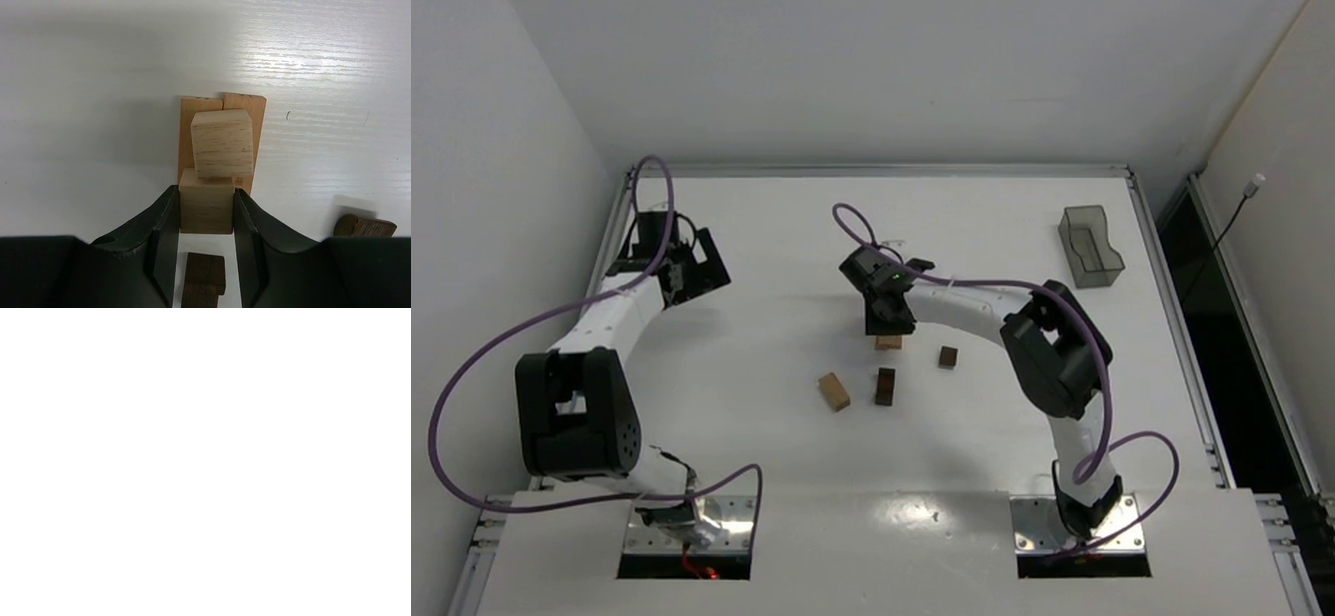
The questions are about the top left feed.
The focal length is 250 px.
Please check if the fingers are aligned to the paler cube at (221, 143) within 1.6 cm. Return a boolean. false
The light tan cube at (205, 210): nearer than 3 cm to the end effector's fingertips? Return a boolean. true
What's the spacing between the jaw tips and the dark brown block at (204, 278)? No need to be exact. approx 7 cm
